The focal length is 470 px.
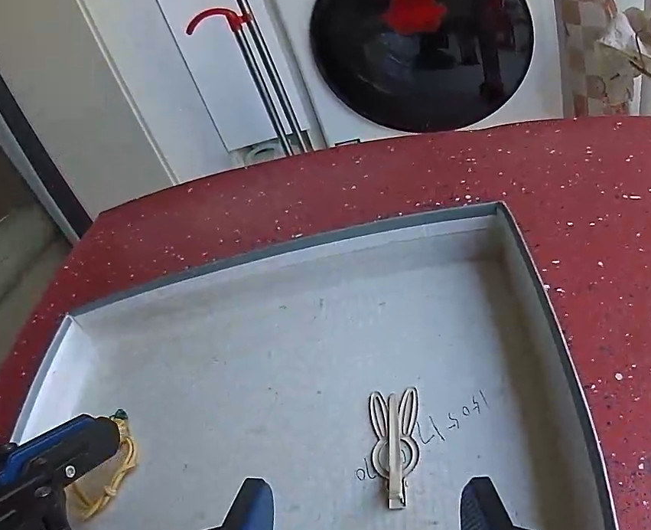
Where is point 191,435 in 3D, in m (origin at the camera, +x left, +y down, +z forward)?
(0.070, 0.084, 0.223)

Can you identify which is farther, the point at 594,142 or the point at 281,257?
the point at 594,142

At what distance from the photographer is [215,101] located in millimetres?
1172

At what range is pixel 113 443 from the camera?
0.637ft

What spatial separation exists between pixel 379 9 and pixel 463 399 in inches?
39.03

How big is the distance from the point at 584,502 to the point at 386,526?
0.249 ft

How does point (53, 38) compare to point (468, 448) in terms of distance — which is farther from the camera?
point (53, 38)

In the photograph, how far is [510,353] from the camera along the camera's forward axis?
0.200 m

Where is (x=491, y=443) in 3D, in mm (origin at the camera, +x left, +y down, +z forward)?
(-67, 70, 170)

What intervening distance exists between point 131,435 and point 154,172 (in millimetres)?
829

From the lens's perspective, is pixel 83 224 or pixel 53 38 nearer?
pixel 53 38

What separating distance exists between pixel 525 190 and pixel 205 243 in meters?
0.244

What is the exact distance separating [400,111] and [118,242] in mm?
852

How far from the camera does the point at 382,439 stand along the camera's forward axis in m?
0.187

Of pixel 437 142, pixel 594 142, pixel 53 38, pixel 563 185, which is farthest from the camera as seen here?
pixel 53 38

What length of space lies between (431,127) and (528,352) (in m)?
1.033

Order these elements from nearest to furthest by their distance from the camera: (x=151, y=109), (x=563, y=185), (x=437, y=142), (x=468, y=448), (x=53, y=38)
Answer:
1. (x=468, y=448)
2. (x=563, y=185)
3. (x=437, y=142)
4. (x=53, y=38)
5. (x=151, y=109)

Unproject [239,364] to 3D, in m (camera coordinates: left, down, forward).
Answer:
(0.048, 0.053, 0.250)

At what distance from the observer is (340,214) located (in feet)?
1.120

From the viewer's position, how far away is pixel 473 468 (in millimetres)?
164

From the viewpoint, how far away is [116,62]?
817 mm

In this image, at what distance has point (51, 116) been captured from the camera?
873mm

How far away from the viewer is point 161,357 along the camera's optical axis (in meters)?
0.278
